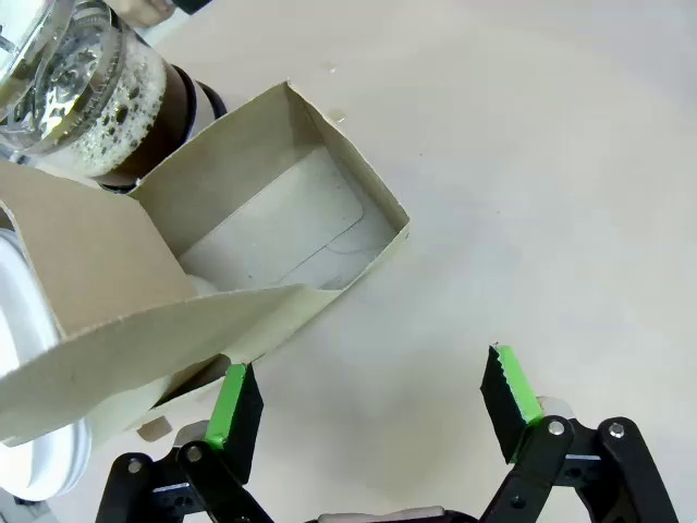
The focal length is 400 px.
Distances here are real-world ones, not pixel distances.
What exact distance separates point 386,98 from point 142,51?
0.155 metres

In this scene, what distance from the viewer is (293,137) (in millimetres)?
221

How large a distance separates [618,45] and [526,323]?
9.24 inches

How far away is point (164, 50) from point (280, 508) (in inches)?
14.41

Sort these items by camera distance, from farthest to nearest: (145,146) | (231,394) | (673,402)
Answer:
(673,402) → (145,146) → (231,394)

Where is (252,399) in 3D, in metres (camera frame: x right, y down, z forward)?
(-0.032, 0.044, 0.123)

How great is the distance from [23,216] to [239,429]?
0.281 ft

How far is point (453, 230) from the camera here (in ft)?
0.771

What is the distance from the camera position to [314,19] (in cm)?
25.6

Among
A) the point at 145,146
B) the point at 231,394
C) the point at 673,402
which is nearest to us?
the point at 231,394

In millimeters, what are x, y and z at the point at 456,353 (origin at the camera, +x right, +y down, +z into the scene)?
(66, 52, 230)

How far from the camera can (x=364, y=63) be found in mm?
249

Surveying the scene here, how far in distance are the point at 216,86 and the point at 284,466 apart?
27.4 cm

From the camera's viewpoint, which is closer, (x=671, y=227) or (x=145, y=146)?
(x=145, y=146)

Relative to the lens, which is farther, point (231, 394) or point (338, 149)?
point (338, 149)

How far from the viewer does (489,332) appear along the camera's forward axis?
0.228 metres

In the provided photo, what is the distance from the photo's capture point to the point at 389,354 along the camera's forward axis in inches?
9.26

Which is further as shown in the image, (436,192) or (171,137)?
(436,192)

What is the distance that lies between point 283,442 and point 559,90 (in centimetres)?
30.5

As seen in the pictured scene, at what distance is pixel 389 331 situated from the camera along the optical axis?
236 millimetres

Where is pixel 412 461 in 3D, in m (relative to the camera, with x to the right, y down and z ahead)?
(0.041, 0.123, 0.229)

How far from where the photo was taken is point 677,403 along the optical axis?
205mm

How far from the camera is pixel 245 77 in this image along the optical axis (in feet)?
0.851
